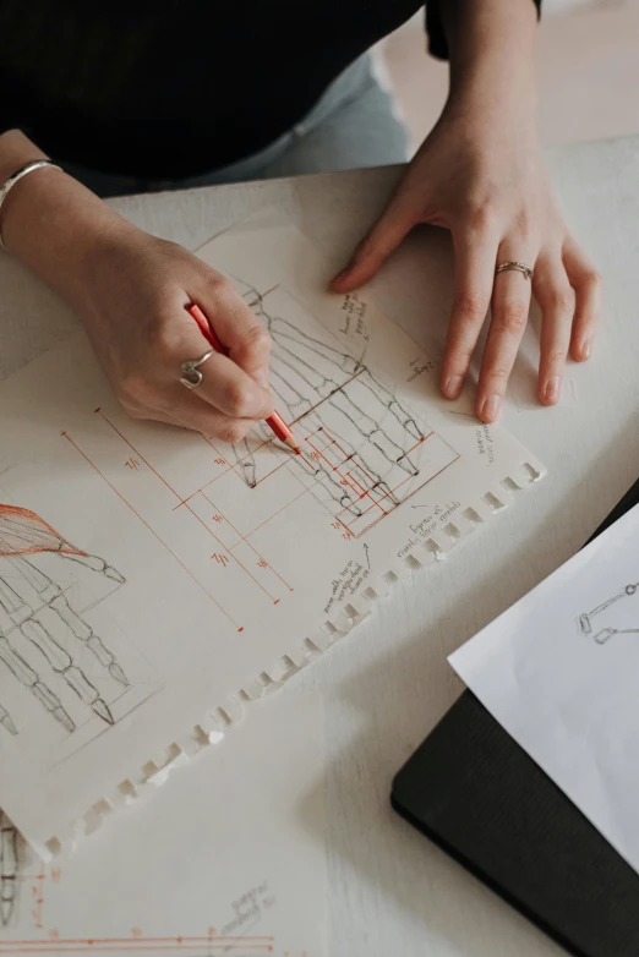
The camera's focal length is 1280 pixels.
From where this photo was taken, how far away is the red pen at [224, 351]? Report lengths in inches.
27.3 inches
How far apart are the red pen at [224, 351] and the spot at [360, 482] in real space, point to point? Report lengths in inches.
4.0 inches
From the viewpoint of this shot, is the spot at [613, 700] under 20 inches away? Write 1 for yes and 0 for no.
0
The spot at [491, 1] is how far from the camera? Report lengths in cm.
80.3 centimetres
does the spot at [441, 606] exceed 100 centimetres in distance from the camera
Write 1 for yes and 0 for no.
0
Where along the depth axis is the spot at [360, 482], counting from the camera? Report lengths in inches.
27.2 inches
